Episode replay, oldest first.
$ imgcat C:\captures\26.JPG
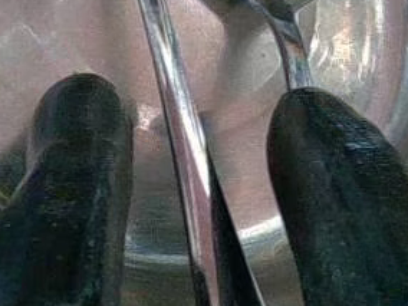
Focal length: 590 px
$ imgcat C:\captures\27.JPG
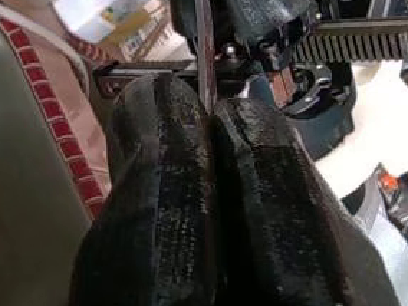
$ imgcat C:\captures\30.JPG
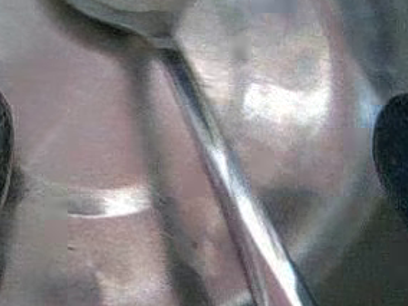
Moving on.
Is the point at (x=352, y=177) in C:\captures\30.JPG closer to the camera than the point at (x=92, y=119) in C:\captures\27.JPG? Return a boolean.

true

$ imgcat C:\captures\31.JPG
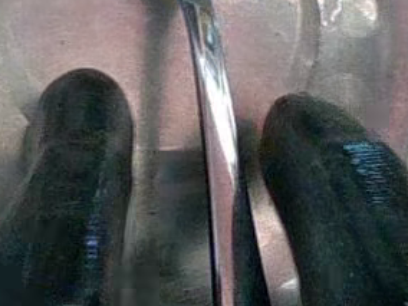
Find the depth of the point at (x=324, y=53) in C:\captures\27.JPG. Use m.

~0.162m

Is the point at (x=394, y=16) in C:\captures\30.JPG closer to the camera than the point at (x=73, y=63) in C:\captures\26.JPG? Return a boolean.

false

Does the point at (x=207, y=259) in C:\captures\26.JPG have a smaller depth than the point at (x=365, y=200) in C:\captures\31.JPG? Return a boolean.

false

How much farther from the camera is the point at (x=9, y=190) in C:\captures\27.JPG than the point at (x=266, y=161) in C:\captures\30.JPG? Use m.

0.366m

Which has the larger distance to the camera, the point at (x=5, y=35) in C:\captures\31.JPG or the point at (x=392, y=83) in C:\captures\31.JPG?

the point at (x=392, y=83) in C:\captures\31.JPG

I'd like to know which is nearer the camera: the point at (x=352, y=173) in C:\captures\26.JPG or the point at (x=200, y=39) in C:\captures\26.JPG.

the point at (x=352, y=173) in C:\captures\26.JPG

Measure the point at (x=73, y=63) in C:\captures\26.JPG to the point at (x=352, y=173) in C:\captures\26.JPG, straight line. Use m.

~0.066m

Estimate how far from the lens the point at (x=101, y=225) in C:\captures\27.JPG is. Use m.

~0.066m

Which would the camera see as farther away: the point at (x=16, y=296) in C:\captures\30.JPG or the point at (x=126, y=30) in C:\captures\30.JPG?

the point at (x=126, y=30) in C:\captures\30.JPG

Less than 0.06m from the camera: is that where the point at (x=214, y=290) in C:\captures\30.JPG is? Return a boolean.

false

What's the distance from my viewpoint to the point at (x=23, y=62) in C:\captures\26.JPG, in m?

~0.113m

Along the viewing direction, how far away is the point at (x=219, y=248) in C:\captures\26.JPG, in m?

~0.094m

